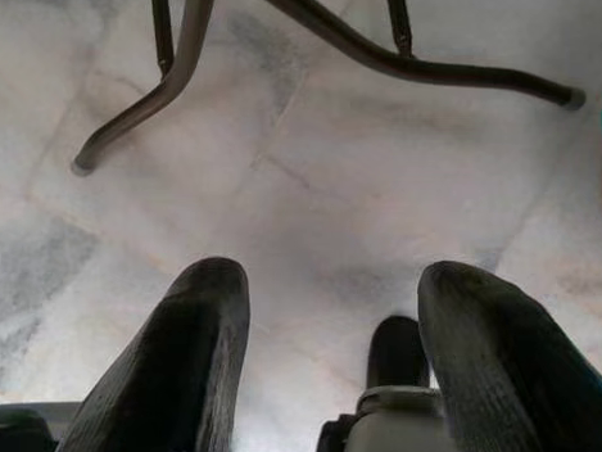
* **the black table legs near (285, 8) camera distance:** 39.9 centimeters
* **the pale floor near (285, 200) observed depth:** 66.3 centimeters
